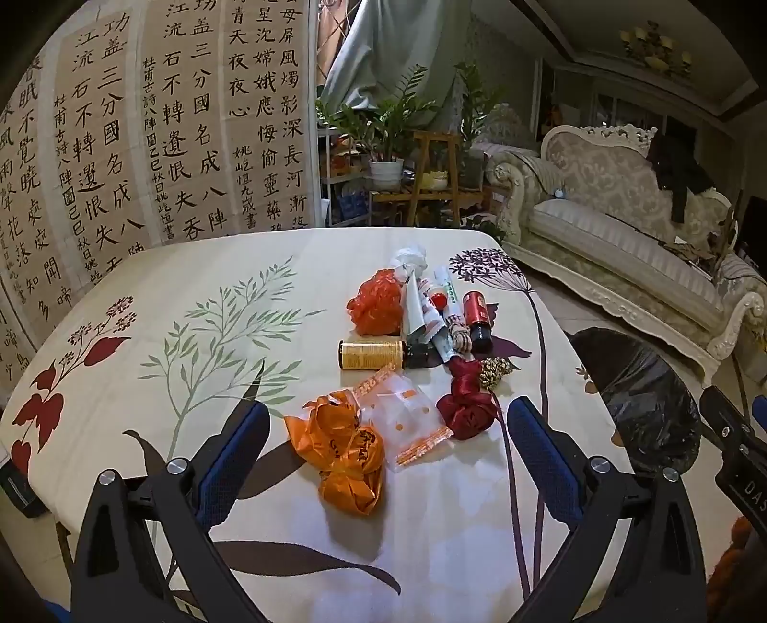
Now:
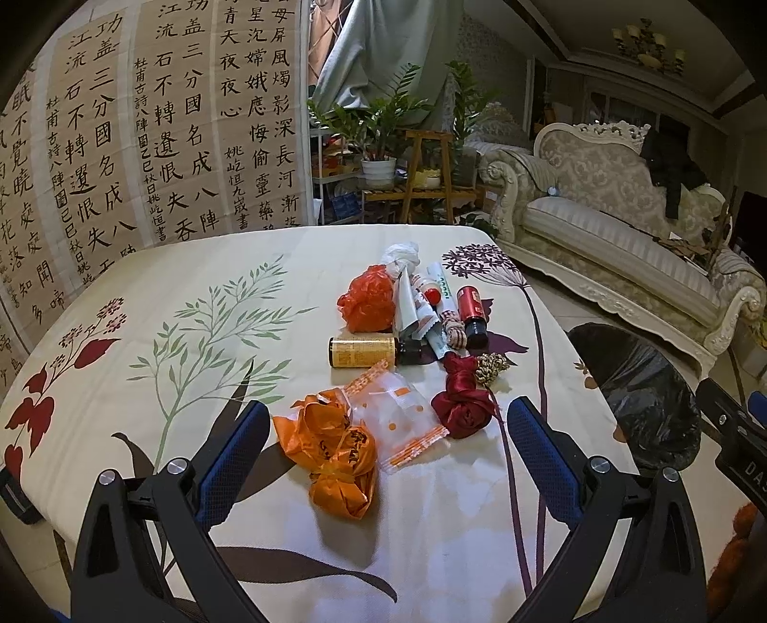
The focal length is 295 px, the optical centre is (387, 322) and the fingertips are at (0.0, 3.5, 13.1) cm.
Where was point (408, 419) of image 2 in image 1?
[414, 420]
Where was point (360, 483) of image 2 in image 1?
[368, 480]
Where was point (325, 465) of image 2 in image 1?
[335, 463]
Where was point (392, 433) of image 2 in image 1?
[399, 434]
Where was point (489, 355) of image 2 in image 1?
[493, 360]
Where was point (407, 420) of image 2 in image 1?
[413, 421]
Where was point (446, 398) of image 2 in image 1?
[450, 401]
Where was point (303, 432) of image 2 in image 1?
[314, 431]
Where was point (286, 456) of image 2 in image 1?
[297, 454]
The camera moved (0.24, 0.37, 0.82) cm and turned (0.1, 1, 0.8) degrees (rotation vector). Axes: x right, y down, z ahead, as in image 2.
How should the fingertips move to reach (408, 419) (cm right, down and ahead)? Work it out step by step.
Same point in image 1: (414, 420)
Lens distortion: small
Corrected for the turn = (414, 420) rotated by (-0.1, -1, -0.8) degrees = (410, 420)
Shift in x = 410 - 408 = 2 px, too small to triangulate
Depth ≈ 18.2 cm
Right of the camera ≈ 1.3 cm
Down from the camera ≈ 6.2 cm
Offset = (right, down, depth) - fingertips = (1.3, 6.2, 18.2) - (0.0, 3.5, 13.1) = (1.3, 2.7, 5.1) cm
If I closed now, would that point be between the fingertips? no
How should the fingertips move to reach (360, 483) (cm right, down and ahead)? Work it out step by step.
Same point in image 1: (368, 480)
Lens distortion: too large to triangulate
Depth ≈ 13.8 cm
Right of the camera ≈ -1.4 cm
Down from the camera ≈ 8.5 cm
Offset = (right, down, depth) - fingertips = (-1.4, 8.5, 13.8) - (0.0, 3.5, 13.1) = (-1.4, 5.0, 0.7) cm
If I closed now, would that point be between the fingertips? no
